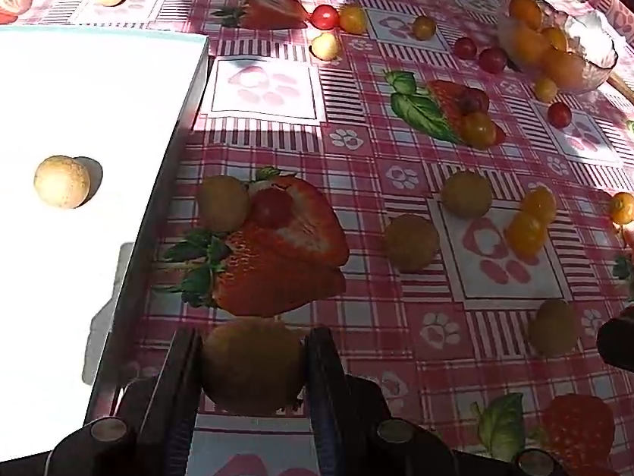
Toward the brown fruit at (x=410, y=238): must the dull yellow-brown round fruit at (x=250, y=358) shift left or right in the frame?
right
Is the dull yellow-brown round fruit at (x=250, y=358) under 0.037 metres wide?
yes
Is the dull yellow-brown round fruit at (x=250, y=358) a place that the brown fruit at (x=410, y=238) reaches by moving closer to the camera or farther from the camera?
closer
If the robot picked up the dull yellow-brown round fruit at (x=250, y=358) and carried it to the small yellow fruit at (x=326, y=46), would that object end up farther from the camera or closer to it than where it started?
farther
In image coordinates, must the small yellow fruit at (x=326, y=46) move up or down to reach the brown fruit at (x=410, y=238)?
down
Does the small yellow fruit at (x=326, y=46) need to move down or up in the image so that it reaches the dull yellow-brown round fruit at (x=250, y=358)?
down
